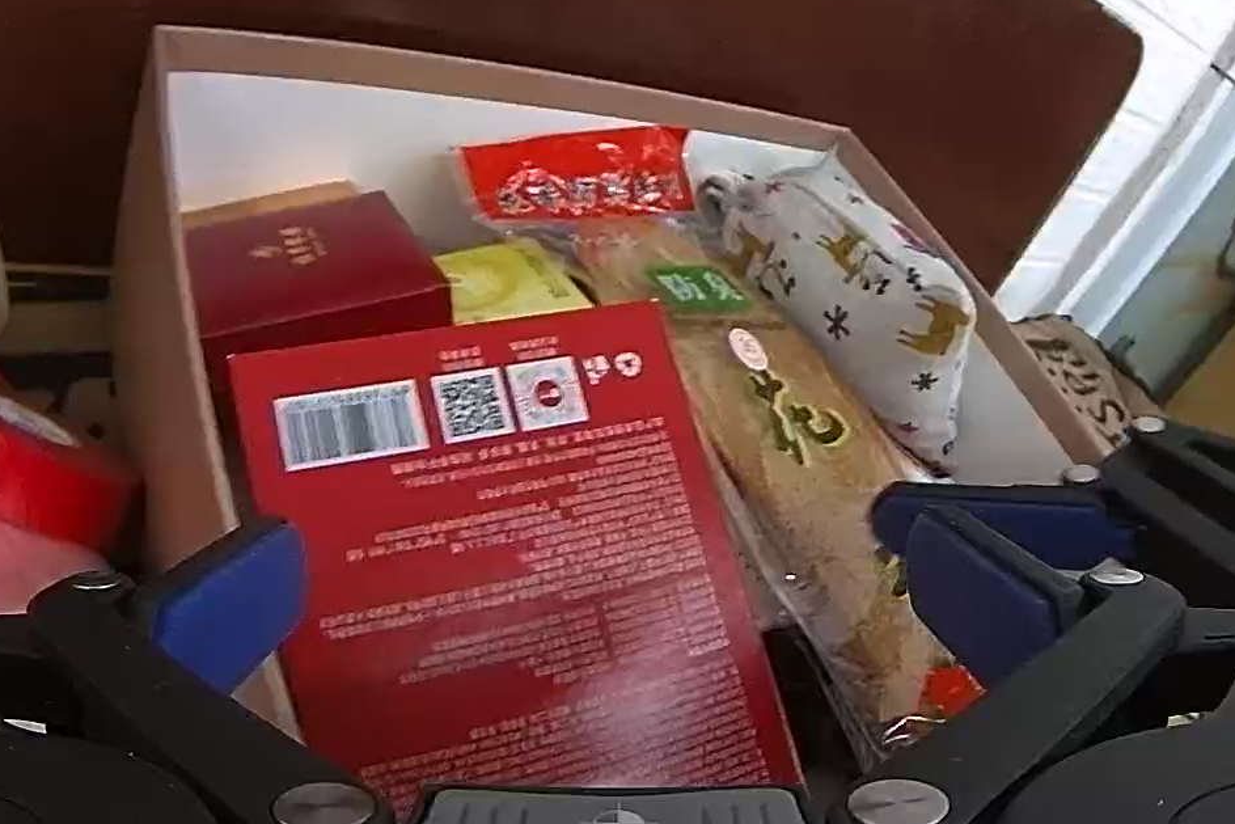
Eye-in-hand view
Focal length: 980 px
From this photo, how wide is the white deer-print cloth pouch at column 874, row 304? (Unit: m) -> about 0.050 meters
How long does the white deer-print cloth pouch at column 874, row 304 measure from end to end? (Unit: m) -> about 0.113 meters
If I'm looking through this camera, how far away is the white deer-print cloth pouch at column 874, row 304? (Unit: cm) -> about 33.2 centimeters
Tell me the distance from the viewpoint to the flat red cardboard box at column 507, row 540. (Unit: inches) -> about 7.8 inches
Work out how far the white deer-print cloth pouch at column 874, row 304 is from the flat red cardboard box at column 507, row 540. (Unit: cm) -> about 18.2 centimeters
